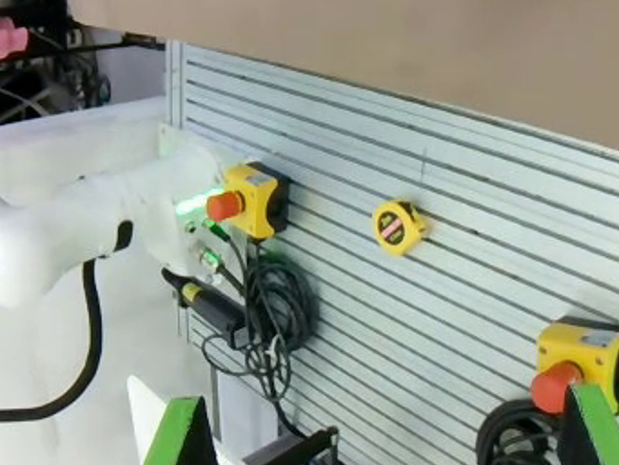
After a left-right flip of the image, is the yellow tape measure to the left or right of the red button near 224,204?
Left.
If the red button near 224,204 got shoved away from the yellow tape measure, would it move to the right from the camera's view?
No.
